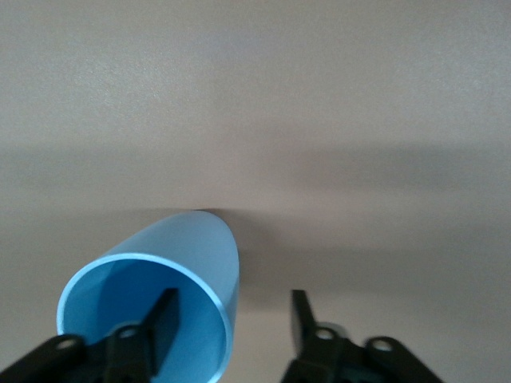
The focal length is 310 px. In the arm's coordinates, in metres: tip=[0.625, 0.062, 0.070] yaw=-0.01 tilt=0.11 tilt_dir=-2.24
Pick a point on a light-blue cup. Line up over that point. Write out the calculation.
Light-blue cup: pixel (187, 253)
Spot straight below the gripper: (237, 305)
Error right in the image ≈ -0.019 m
Error up in the image ≈ 0.037 m
Image right, in the arm's axes = (cos(yaw), sin(yaw)) = (cos(-0.01), sin(-0.01)) = (1.000, -0.010)
Image up, in the arm's axes = (-sin(yaw), cos(yaw)) = (0.010, 1.000)
Move = error right × image right + error up × image up = -0.019 × (1.000, -0.010) + 0.037 × (0.010, 1.000) = (-0.019, 0.037) m
Goal = tip + move = (0.625, 0.062) + (-0.019, 0.037) = (0.606, 0.099) m
Distance to move = √((-0.019)² + 0.037²) = 0.042 m
Lined up already (within 0.02 m)? 0.042 ≥ 0.02, so no
